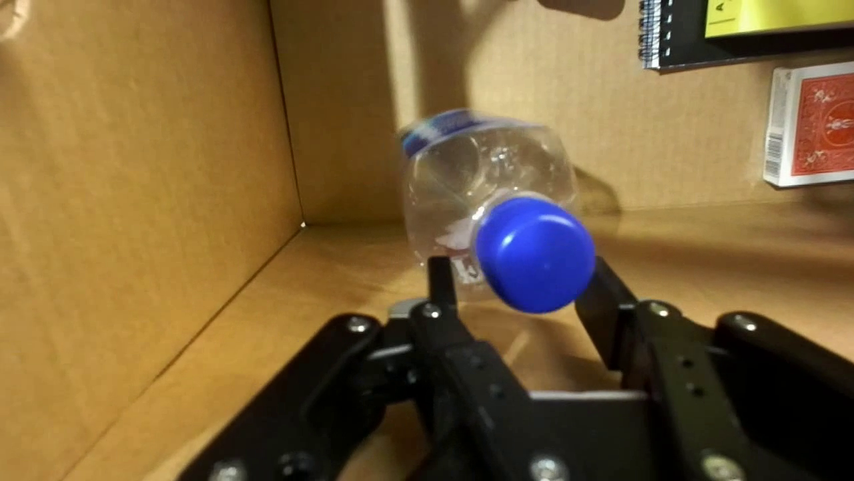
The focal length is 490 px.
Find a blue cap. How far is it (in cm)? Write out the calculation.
Location: (537, 254)
Endpoints: (495, 293), (572, 215)
Size in the image = sqrt((572 - 495)**2 + (293 - 215)**2) = 110 px
Physical size ~ 3.1 cm
Depth = focal length * physical size / size in the image = 490 * 3.1 / 110 = 13.8 cm
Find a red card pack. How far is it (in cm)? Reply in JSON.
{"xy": [824, 126], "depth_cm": 27.3}
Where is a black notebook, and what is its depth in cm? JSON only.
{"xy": [688, 51], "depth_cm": 26.8}
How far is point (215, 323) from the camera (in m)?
0.192
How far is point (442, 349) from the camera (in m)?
0.103
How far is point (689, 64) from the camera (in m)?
0.272
